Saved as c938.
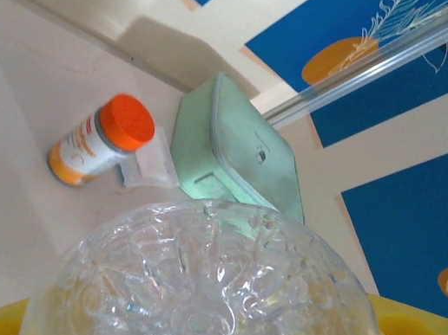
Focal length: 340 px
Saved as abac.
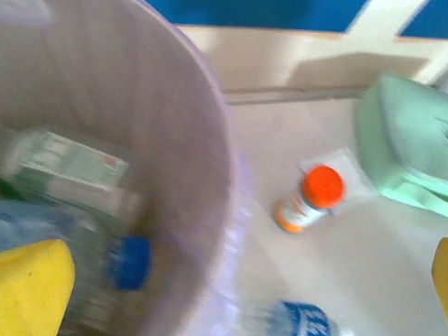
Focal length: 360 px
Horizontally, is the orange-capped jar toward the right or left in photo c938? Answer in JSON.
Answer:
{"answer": "left"}
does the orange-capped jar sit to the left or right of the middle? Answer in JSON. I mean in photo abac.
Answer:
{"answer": "right"}
